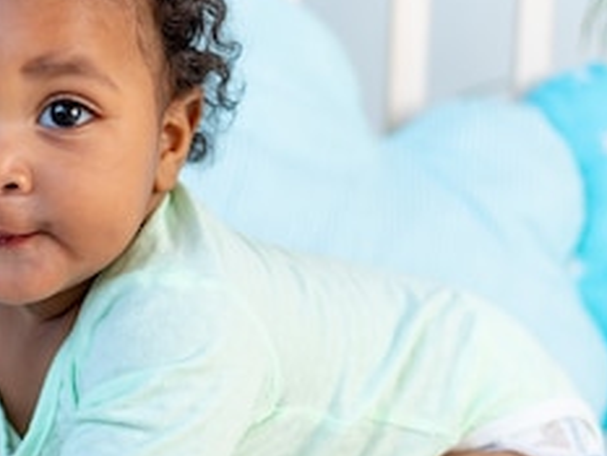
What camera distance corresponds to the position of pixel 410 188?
1534mm

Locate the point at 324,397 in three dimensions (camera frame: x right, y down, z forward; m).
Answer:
(0.01, 0.09, 0.99)

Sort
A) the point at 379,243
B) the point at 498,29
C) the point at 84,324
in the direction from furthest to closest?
the point at 498,29 → the point at 379,243 → the point at 84,324

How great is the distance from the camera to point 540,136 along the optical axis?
5.23 feet

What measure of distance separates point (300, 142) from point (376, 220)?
9cm

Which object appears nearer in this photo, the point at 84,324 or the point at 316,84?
the point at 84,324

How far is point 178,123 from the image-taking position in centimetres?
95

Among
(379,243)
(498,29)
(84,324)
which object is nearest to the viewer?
(84,324)

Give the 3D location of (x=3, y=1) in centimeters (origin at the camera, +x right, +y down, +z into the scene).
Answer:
(-13, -10, 84)

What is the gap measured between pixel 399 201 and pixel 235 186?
0.14m

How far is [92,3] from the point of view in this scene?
862 mm

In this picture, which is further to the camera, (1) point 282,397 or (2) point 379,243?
(2) point 379,243

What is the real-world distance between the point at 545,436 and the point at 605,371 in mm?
461

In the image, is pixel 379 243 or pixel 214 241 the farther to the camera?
pixel 379 243

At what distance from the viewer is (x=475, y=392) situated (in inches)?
41.2

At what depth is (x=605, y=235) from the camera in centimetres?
157

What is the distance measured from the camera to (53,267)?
867mm

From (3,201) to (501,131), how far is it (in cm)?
81

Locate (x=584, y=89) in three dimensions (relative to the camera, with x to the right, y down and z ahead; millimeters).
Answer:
(234, -115, 1630)

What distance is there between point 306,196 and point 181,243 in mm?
544

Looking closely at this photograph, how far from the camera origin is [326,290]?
1.02m

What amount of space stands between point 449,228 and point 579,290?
0.13m

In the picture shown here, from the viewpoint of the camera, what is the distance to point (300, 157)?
59.5 inches
